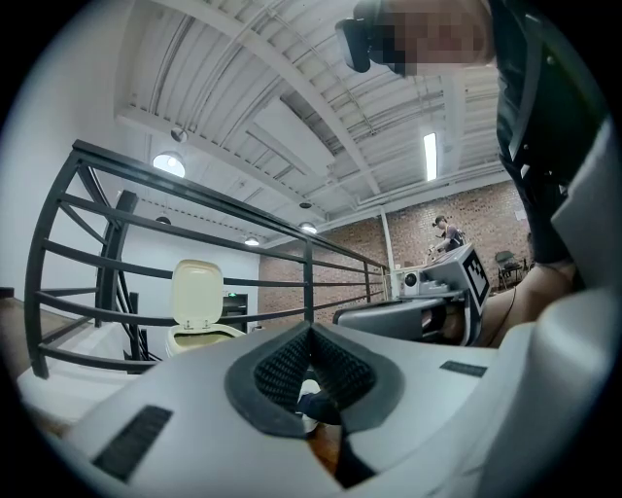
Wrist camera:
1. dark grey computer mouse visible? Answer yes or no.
no
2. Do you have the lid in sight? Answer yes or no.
yes
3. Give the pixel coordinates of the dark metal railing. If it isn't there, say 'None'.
(193, 199)
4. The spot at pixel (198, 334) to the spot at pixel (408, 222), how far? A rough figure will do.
approximately 16 feet
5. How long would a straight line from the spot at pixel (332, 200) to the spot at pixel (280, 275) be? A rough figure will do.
approximately 13 feet
